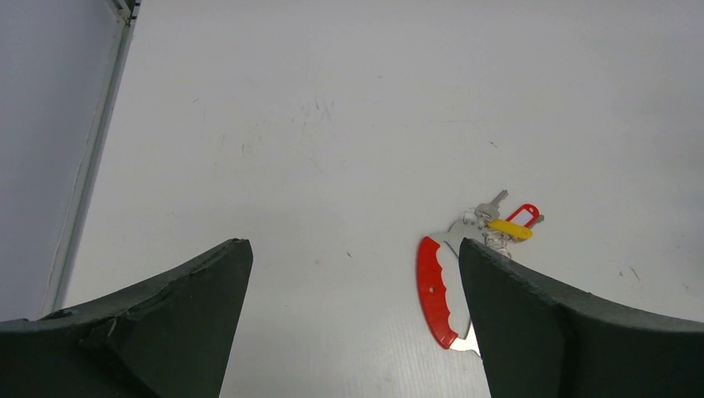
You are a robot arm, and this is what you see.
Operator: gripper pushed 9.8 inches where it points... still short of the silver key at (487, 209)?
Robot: no
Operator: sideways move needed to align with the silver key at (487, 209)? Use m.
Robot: From here, 0.153 meters right.
